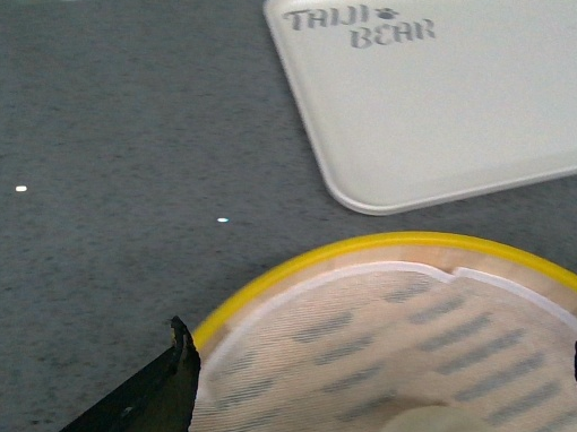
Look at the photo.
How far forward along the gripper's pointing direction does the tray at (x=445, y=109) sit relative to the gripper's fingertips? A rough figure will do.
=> About 28 cm.
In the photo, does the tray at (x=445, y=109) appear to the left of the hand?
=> no
